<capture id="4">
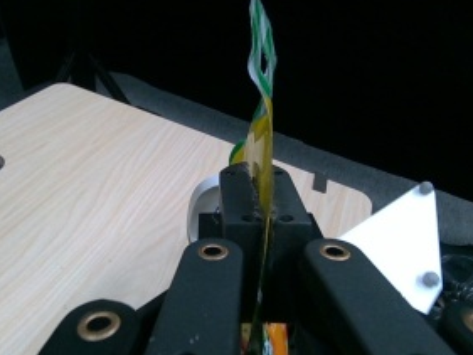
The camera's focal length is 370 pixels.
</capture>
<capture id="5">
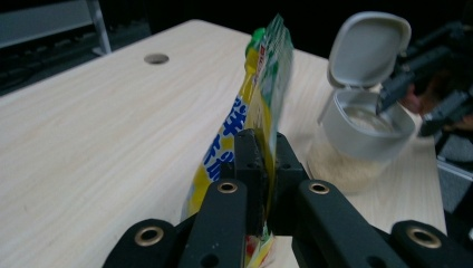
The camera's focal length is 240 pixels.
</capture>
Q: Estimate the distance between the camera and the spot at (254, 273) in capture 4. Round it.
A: Roughly 8 centimeters from the viewpoint.
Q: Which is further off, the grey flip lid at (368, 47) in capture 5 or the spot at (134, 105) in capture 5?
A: That would be the spot at (134, 105) in capture 5.
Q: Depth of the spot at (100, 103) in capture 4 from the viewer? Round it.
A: It's 64 centimeters away.
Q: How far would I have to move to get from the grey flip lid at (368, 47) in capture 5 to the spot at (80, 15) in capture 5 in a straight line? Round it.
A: 185 centimeters
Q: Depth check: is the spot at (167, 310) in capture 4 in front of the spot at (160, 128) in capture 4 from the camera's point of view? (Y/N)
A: Y
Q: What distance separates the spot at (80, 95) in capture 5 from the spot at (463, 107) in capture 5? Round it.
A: Estimated: 47 centimeters.
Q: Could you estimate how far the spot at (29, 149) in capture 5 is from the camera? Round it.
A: Depth: 29 centimeters.
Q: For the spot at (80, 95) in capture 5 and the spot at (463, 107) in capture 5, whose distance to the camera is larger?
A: The spot at (80, 95) in capture 5, I'd say.
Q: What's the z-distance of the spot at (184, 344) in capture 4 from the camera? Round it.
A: Depth: 5 centimeters.
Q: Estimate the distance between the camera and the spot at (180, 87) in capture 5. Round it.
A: Roughly 42 centimeters from the viewpoint.
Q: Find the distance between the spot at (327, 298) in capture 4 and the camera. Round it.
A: I'd say 6 centimeters.
